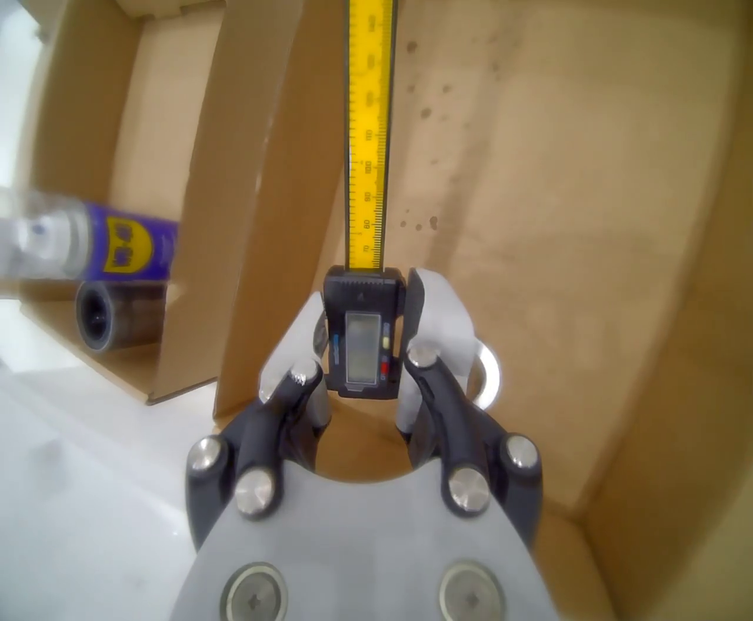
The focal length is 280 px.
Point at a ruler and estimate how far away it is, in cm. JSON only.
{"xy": [369, 59], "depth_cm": 8.2}
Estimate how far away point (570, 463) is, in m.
0.15
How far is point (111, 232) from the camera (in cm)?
14.9
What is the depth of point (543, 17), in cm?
14.1
